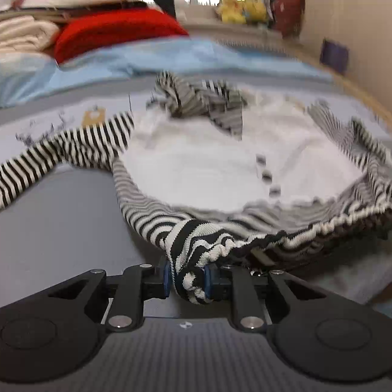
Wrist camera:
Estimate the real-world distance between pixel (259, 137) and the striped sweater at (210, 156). 5.1 inches
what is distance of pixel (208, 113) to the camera 18.4 inches
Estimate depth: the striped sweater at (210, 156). 15.5 inches
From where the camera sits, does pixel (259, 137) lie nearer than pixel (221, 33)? yes
